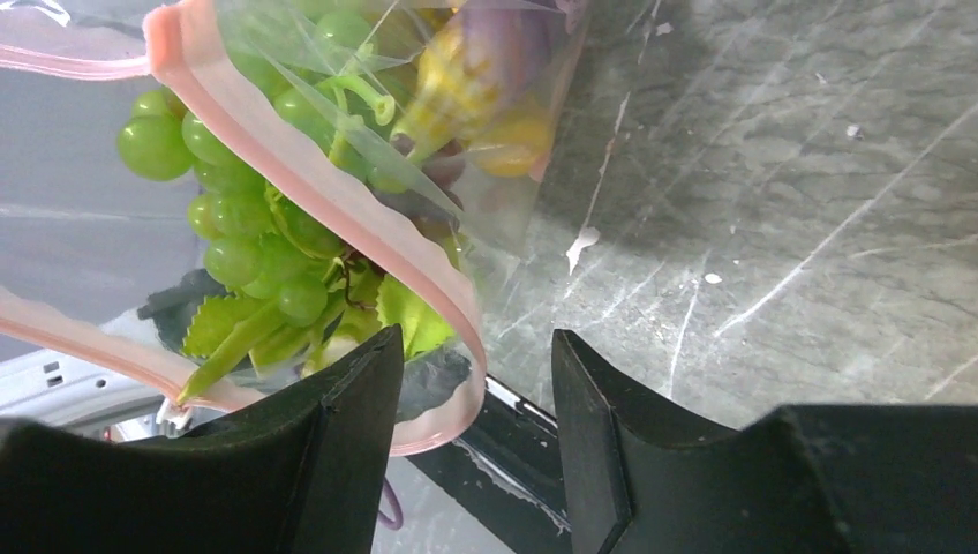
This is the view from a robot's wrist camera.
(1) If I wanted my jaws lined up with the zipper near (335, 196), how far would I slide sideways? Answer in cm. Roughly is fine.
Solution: Around 3 cm to the left.
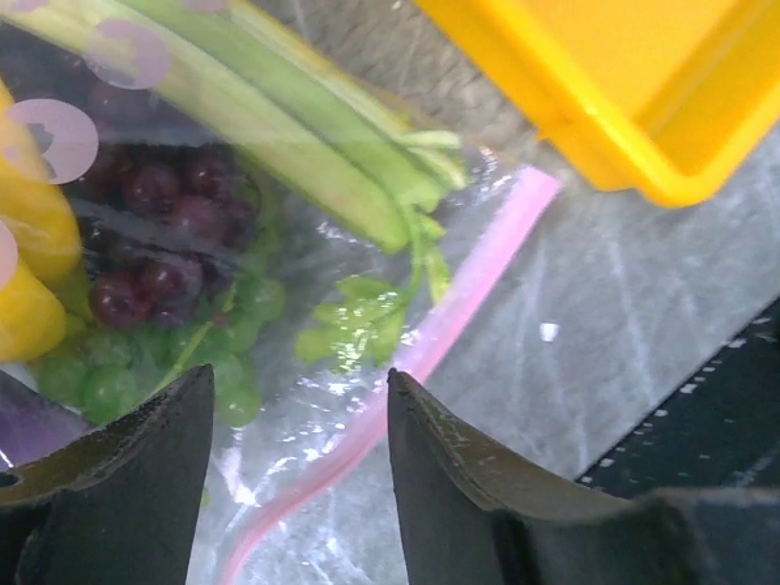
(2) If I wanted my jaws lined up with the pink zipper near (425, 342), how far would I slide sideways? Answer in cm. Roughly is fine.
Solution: Around 5 cm to the right.
